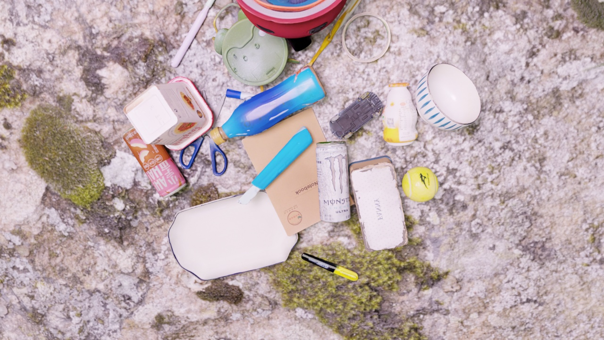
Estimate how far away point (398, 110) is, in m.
0.74
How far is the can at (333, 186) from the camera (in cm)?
80.3
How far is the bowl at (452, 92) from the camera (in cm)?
74.9
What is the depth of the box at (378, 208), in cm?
82.0
